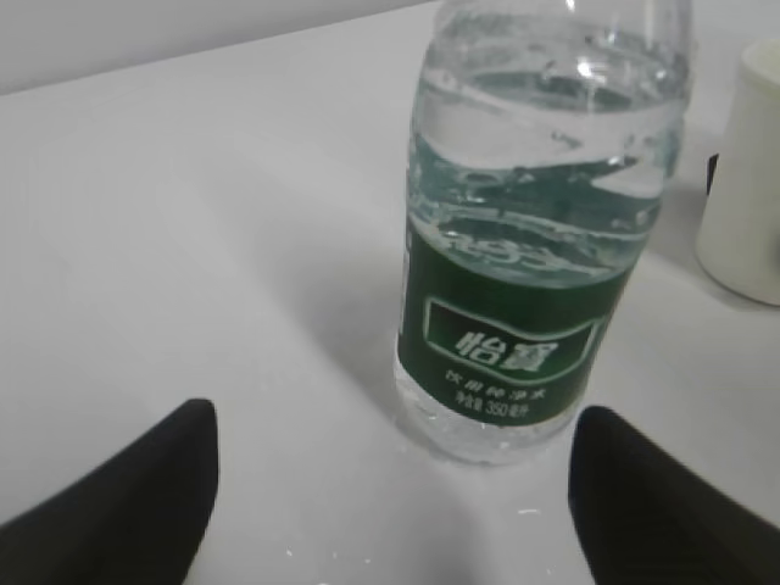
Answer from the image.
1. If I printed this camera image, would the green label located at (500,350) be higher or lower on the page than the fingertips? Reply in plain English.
In the camera image, the green label located at (500,350) appears higher than the fingertips.
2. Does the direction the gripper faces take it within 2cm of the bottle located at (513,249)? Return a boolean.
false
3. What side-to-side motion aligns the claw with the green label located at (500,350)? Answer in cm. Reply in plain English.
Measured sideways from the fingers, the position of the green label located at (500,350) is 2.1cm to the right.
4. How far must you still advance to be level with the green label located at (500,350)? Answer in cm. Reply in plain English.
The green label located at (500,350) lies ahead of the gripper tips, along the gripper axis, by 1.6cm.
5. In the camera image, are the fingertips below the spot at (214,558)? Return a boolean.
False.
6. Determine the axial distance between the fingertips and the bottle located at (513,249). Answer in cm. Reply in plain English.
The remaining forward travel before the fingers are even with the bottle located at (513,249) is 1.1cm.
